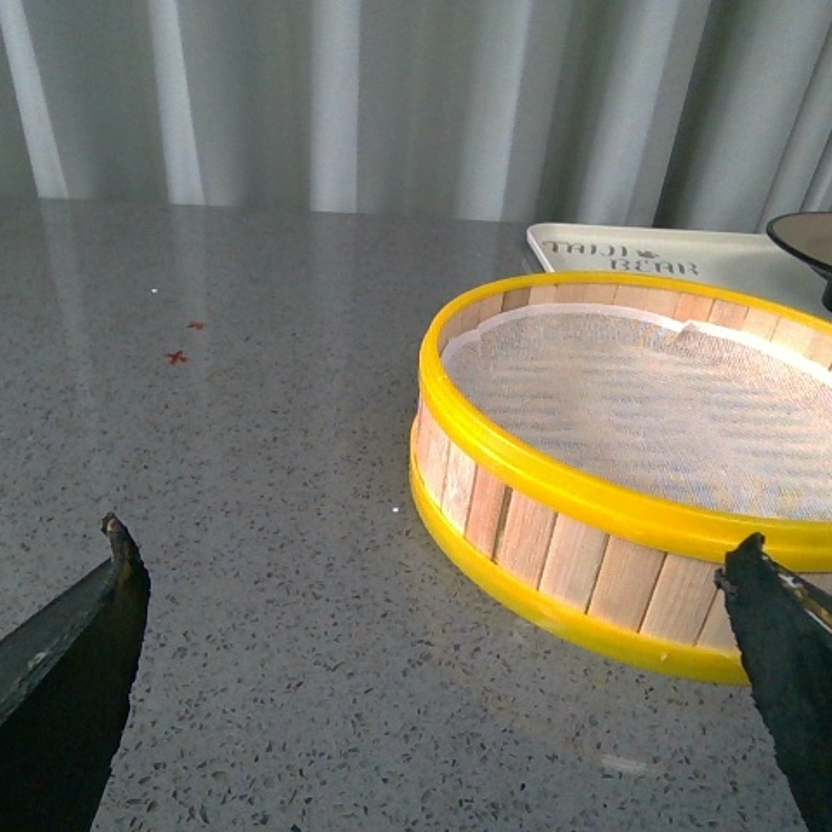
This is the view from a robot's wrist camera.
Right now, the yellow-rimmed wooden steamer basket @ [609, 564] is 140mm from the gripper tips.
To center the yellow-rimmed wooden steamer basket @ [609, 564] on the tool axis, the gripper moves 69mm to the right and 80mm down.
